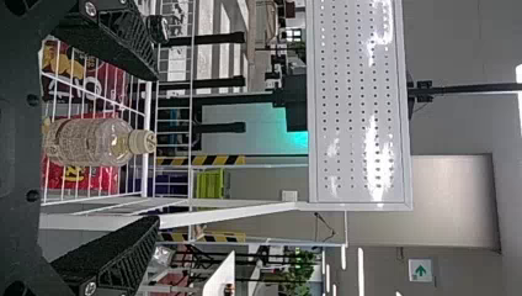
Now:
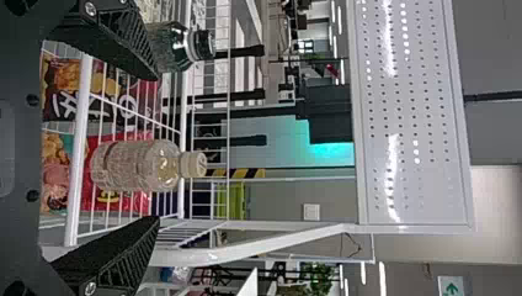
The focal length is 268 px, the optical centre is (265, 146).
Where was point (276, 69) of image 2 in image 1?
[262, 57]
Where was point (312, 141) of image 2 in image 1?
[288, 128]
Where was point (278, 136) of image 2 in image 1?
[257, 123]
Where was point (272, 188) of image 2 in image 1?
[252, 174]
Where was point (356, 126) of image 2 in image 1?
[310, 111]
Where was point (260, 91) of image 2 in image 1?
[239, 79]
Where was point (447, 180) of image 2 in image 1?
[389, 162]
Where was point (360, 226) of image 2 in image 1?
[310, 204]
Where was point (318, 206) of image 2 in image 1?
[295, 193]
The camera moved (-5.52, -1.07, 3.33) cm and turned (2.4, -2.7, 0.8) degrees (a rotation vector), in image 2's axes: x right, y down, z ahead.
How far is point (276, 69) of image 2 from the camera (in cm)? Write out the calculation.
Match in image 1: (262, 57)
Lens distortion: small
Without the rotation = (262, 57) rotated by (-2.4, 2.7, -0.8) degrees = (273, 69)
Parallax in x = 273 − 276 = -3 px, too small to triangulate
Estimated depth ≈ 713.2 cm
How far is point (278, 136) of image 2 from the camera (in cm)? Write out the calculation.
Match in image 1: (257, 123)
Lens distortion: small
Without the rotation = (257, 123) rotated by (-2.4, 2.7, -0.8) degrees = (269, 134)
Parallax in x = 269 − 278 = -9 px, too small to triangulate
Estimated depth ≈ 226.4 cm
